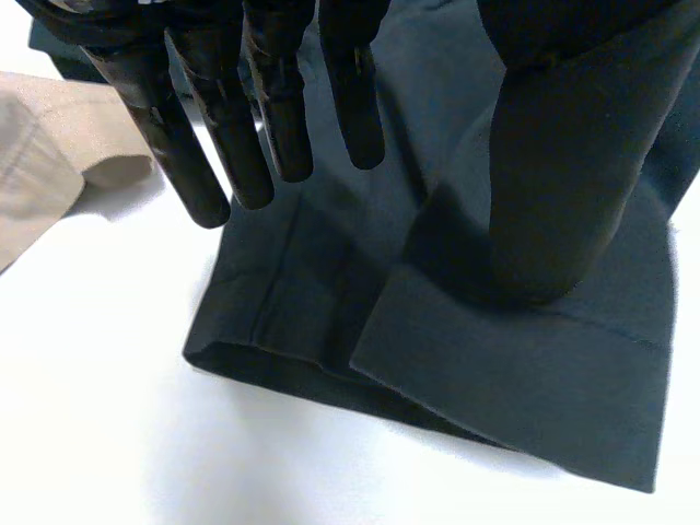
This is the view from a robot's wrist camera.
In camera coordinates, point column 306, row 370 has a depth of 179 millimetres.
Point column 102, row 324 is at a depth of 199 millimetres.
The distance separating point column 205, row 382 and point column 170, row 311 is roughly 41 millimetres.
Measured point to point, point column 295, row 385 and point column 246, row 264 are 61 millimetres apart.
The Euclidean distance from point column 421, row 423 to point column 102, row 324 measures 151 millimetres.
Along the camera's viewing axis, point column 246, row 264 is 200 millimetres out.
